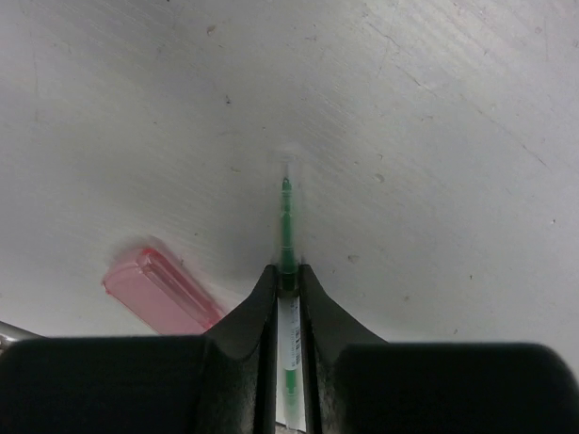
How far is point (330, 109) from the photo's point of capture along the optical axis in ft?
0.39

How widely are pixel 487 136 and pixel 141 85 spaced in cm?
11.3

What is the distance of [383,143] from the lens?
0.12m

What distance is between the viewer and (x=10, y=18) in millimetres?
106

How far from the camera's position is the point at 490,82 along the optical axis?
11.2cm

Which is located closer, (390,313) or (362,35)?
(362,35)

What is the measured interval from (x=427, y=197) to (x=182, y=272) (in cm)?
9.8

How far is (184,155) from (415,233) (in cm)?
8.9

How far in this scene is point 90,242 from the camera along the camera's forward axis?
0.477ft

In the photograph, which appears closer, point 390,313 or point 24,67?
point 24,67

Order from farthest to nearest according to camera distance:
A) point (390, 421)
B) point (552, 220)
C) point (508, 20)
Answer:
point (552, 220) > point (508, 20) > point (390, 421)

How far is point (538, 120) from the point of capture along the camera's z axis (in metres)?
0.12

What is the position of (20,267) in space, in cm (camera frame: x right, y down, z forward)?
(-11.1, 2.1, 15.2)

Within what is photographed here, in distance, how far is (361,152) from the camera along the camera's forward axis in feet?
0.41

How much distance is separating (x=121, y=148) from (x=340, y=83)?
0.248 feet

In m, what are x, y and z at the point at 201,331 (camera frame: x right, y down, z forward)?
(-0.020, 0.026, 0.082)

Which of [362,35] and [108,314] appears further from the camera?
[108,314]

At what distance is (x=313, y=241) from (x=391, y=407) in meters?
0.10

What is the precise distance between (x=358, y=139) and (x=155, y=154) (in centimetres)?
6.9

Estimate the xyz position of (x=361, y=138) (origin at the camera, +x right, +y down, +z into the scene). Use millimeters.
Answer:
(24, -26, 122)

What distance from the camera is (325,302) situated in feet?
0.35

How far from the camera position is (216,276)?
0.15 metres

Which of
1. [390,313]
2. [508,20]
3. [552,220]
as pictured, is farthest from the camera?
[390,313]
